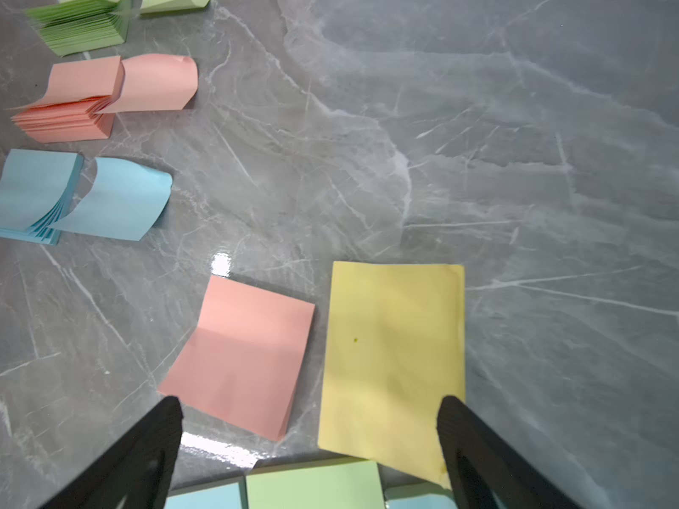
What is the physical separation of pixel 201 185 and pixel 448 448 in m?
0.217

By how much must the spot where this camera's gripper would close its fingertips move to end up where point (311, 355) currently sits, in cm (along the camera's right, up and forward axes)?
(-1.0, -1.2, 9.0)

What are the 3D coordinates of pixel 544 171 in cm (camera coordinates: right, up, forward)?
(13.0, 5.0, 19.7)

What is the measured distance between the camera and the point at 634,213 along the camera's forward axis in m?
0.188

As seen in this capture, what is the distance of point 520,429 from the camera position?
17.0 cm

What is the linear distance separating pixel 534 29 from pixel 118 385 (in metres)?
0.382

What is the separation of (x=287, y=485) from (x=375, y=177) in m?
0.187

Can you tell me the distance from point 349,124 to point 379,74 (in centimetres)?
4.5

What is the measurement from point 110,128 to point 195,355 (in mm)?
208

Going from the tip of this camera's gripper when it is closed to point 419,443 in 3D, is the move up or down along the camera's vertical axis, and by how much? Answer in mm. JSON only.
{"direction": "down", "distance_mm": 41}

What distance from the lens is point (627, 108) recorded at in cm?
20.1

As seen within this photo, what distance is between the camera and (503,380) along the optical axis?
0.574ft

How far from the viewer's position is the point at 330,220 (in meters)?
0.202

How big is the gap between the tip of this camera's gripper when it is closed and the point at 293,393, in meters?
0.083

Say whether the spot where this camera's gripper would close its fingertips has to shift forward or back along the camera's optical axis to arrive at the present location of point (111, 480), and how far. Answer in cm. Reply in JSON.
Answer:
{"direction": "back", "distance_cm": 3.6}

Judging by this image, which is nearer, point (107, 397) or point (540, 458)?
point (540, 458)

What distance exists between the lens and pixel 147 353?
19.4cm

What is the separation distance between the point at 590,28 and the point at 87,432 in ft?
1.440

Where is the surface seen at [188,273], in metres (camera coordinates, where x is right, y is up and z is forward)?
(-0.114, -0.013, 0.203)

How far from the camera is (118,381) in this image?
191 millimetres

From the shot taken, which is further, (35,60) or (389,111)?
(35,60)

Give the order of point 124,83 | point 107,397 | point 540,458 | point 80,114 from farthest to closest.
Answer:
1. point 124,83
2. point 80,114
3. point 107,397
4. point 540,458

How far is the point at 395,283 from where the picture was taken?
0.174 meters

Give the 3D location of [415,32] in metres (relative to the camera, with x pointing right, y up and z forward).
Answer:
(0.058, 0.161, 0.225)

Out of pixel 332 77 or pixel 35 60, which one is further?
pixel 35 60

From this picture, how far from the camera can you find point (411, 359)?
0.530 feet

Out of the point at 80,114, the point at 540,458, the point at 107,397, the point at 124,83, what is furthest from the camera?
the point at 124,83
